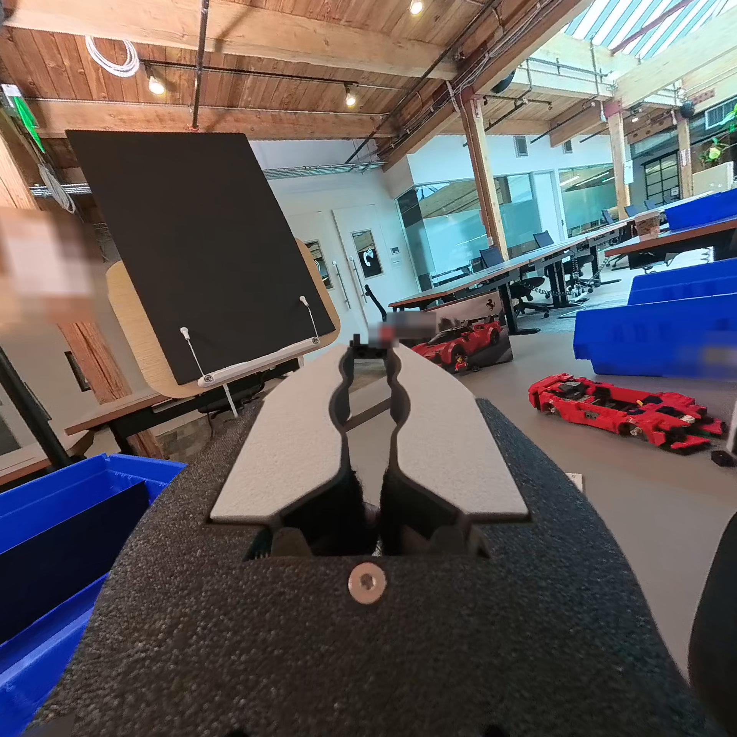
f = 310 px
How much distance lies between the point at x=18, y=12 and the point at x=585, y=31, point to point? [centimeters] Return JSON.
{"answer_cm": 688.0}
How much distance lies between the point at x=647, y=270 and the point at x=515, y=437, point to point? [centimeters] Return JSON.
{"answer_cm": 502.1}
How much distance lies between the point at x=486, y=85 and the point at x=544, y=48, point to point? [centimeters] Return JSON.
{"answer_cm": 189.5}
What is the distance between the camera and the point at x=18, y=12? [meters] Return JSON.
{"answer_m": 1.916}
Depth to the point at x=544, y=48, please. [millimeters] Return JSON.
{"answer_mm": 4642}
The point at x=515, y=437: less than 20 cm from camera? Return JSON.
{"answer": true}
